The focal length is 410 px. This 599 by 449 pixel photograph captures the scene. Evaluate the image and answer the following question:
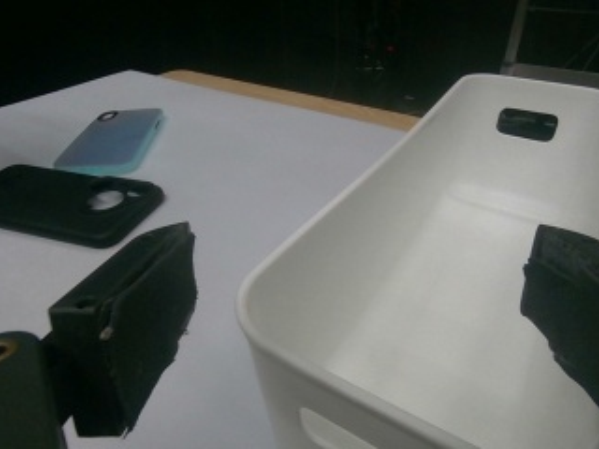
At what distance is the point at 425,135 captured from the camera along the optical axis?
0.233m

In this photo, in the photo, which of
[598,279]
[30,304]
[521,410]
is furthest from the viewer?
[30,304]

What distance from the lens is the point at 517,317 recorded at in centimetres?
22.7

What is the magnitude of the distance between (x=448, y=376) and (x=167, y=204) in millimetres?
248

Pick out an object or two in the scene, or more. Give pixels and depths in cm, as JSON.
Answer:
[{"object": "iridescent phone case", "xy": [113, 139], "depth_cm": 43.2}, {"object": "long white bin", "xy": [483, 232], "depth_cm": 29.1}, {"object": "black phone case", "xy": [53, 201], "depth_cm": 33.2}]

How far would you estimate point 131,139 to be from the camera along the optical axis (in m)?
0.431

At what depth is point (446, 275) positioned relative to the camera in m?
0.257

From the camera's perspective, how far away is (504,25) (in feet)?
4.901

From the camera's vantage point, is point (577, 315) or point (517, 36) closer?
point (577, 315)

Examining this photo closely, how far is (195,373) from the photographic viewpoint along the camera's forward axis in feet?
0.694

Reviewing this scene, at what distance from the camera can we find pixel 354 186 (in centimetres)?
16.9

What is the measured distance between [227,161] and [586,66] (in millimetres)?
1717

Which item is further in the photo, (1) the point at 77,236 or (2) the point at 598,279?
(1) the point at 77,236

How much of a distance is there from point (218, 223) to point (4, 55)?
1135mm

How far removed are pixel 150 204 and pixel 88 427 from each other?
27.5 centimetres

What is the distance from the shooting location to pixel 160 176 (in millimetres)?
379

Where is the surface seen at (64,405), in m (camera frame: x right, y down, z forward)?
(-0.038, 0.029, 0.067)

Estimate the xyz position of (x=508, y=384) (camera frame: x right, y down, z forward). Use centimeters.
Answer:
(10.3, 7.9, 19.5)
